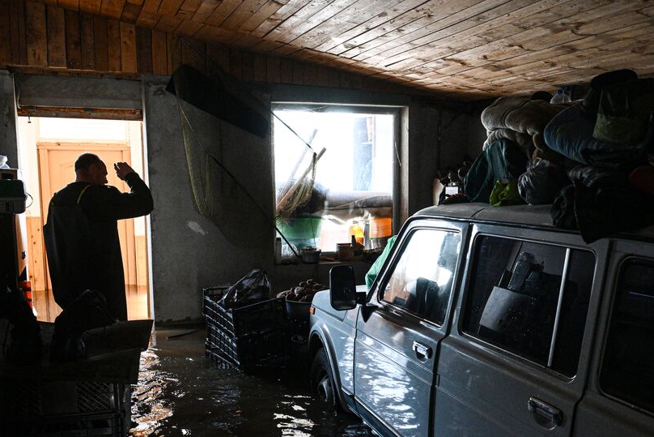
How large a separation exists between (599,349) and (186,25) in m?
7.16

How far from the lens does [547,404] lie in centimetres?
204

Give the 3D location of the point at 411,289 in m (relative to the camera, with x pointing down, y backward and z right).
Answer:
(0.41, -3.41, 0.49)

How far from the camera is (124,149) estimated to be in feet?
38.1

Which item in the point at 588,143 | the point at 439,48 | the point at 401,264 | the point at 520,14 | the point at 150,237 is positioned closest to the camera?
the point at 588,143

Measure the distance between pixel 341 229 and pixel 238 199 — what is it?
5.73 feet

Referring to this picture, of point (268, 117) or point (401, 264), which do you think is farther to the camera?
point (268, 117)

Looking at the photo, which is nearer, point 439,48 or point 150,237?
point 439,48

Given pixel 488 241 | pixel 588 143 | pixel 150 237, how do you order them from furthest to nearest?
pixel 150 237 → pixel 488 241 → pixel 588 143

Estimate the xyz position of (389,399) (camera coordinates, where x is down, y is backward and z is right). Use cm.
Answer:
(105, -338, 37)

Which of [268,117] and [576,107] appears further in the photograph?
[268,117]

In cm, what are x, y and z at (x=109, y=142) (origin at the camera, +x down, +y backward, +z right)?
(-134, -1158, -391)

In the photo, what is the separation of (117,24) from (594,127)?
24.3 ft

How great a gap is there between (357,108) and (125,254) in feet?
17.1

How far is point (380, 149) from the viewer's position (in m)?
9.74

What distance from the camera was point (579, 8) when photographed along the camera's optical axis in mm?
4955

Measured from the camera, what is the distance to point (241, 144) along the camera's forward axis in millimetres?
8800

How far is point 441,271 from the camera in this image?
3.11m

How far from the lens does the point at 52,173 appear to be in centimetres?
1125

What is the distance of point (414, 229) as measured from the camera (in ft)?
11.5

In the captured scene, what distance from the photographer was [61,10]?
8.09 m

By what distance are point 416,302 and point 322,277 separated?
593cm

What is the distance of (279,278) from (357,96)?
3.01 metres
